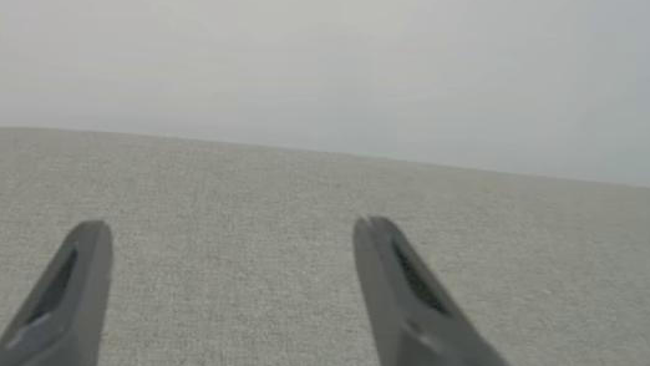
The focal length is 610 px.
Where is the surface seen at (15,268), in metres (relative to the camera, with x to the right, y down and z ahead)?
(-0.171, 0.048, 0.321)

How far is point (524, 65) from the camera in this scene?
667 millimetres

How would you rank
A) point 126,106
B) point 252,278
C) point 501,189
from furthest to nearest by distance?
point 126,106
point 501,189
point 252,278

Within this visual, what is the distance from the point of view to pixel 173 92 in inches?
24.99

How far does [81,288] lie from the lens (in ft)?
0.28

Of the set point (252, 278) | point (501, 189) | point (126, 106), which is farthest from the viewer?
point (126, 106)

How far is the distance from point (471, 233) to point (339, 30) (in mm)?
290

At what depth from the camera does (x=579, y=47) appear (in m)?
0.66

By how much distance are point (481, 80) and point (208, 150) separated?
330mm

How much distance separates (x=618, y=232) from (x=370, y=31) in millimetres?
300

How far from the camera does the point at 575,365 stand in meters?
0.32

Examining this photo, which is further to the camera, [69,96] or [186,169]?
[69,96]

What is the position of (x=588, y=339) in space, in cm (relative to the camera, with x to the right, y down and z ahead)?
(13.2, 7.9, 33.8)

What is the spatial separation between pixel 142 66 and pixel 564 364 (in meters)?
0.47

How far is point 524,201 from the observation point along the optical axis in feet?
1.54

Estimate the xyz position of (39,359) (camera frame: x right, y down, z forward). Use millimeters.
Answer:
(-36, 23, 75)

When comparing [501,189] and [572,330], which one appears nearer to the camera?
[572,330]

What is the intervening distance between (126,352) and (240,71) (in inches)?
15.82

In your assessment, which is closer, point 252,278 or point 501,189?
point 252,278

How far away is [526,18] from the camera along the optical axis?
2.094 feet

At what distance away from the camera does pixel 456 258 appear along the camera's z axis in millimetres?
385

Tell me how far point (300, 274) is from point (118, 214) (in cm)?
12.4

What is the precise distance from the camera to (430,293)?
0.290 ft
